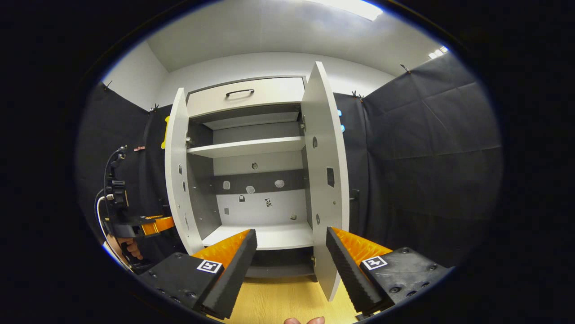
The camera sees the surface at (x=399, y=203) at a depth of 0.720 m.
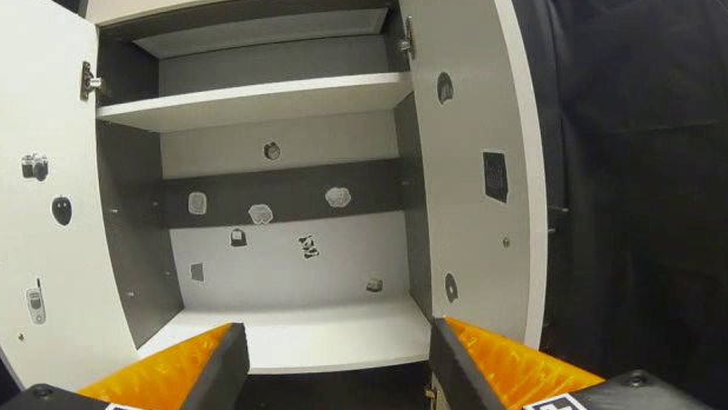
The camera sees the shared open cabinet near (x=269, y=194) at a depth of 0.749 m.
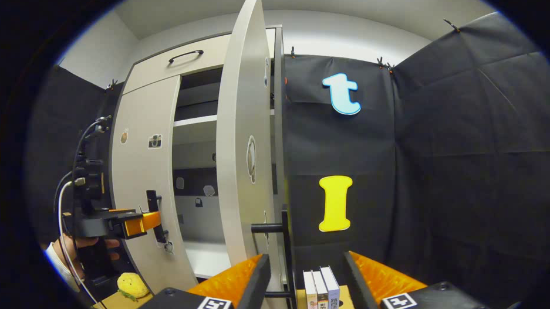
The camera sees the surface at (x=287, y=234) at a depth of 0.153 m.
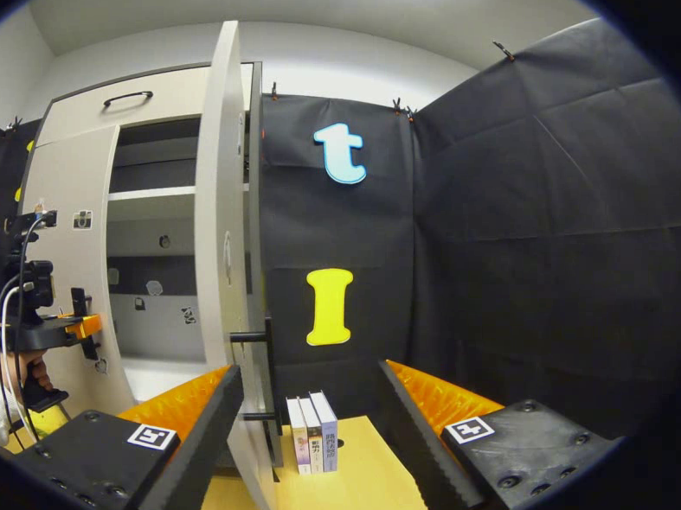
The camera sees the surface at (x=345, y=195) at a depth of 0.954 m.
